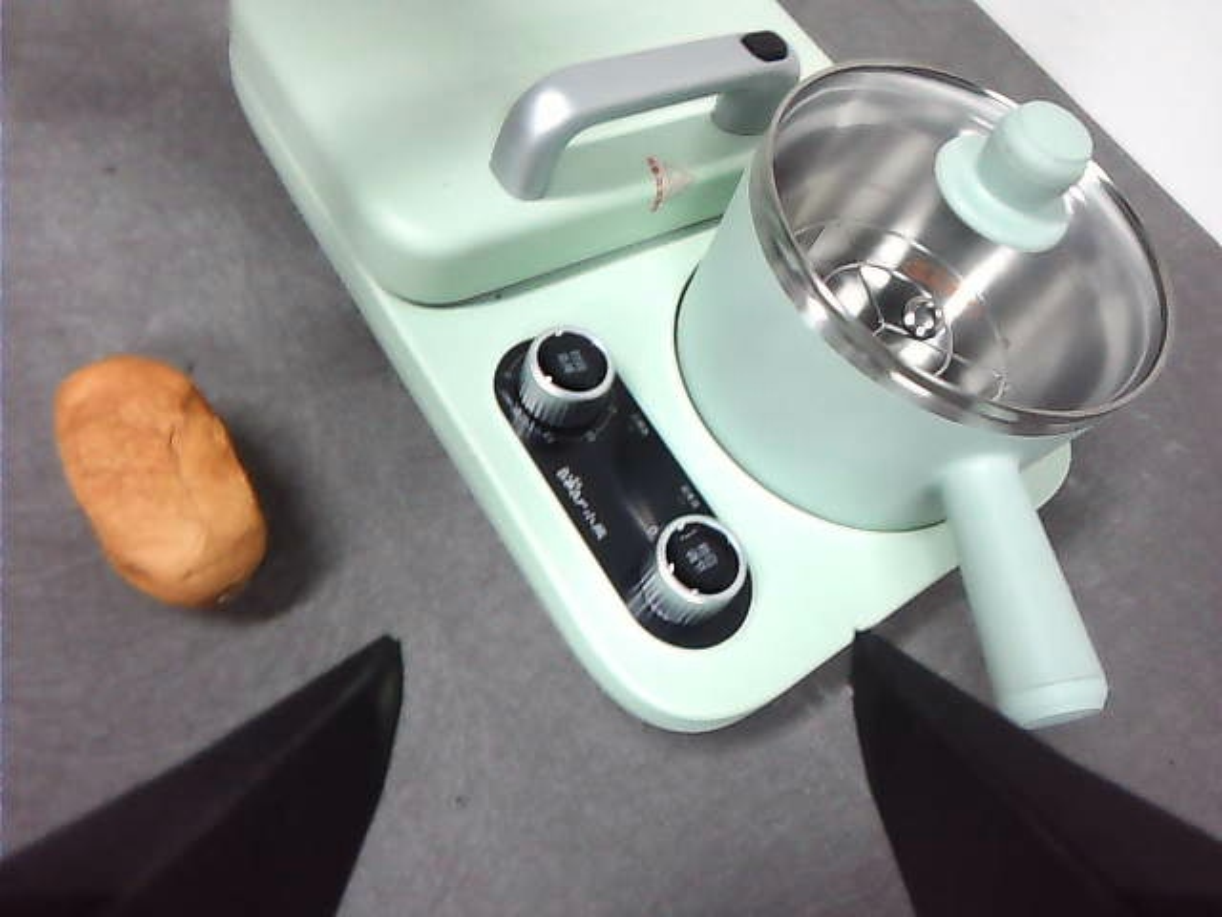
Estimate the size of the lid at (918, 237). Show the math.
Physical size ≈ 15.6 cm
Opposite edges: (751, 190), (1168, 308)
Size in pixels = √((1168 − 751)² + (308 − 190)²) = 433 px
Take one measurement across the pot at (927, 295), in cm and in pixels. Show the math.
Physical size ≈ 15.2 cm
Opposite edges: (677, 345), (1098, 418)
Size in pixels = √((1098 − 677)² + (418 − 345)²) = 427 px
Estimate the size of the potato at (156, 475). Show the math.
Physical size ≈ 9.3 cm
Opposite edges: (99, 361), (219, 600)
Size in pixels = √((219 − 99)² + (600 − 361)²) = 267 px
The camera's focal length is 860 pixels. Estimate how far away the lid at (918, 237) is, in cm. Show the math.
Depth = focal length × physical size ÷ size in pixels = 860 × 15.6 ÷ 433 = 31.0 cm
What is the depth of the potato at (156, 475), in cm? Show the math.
Depth = focal length × physical size ÷ size in pixels = 860 × 9.3 ÷ 267 = 30.0 cm
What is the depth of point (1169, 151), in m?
0.626
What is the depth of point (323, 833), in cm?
9.7
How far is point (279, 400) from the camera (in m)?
0.358
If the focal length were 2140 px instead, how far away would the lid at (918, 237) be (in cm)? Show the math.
Depth = focal length × physical size ÷ size in pixels = 2140 × 15.6 ÷ 433 = 77.1 cm
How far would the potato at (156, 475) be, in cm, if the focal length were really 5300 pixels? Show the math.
Depth = focal length × physical size ÷ size in pixels = 5300 × 9.3 ÷ 267 = 184.6 cm
